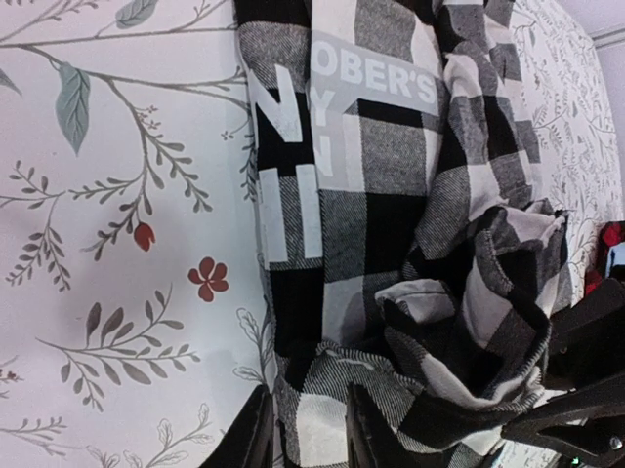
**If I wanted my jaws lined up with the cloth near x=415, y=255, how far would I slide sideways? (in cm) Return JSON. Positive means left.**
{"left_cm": -4.8}

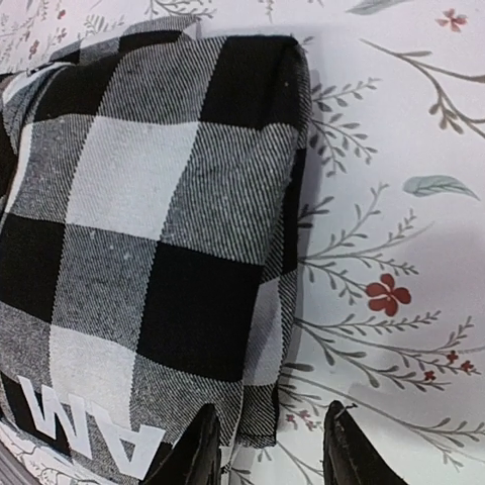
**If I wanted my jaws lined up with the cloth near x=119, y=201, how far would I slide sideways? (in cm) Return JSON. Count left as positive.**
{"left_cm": 4.8}

